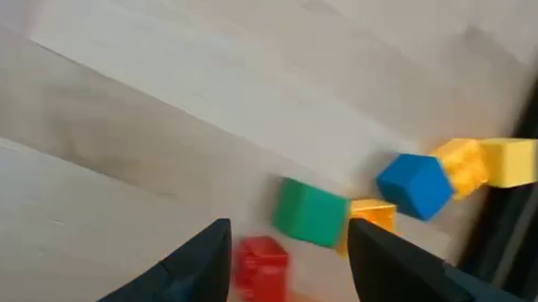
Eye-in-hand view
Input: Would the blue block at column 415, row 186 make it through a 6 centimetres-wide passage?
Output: Yes
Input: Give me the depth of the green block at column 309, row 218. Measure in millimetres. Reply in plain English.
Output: The green block at column 309, row 218 is at a depth of 195 millimetres.
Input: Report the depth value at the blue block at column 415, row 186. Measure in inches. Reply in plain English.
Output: In this image, the depth of the blue block at column 415, row 186 is roughly 8.4 inches.
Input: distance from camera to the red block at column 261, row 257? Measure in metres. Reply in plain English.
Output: The distance between the lens and the red block at column 261, row 257 is 0.192 metres.
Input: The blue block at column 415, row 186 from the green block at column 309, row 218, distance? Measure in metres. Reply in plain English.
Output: The Euclidean distance from the blue block at column 415, row 186 to the green block at column 309, row 218 measures 0.072 metres.
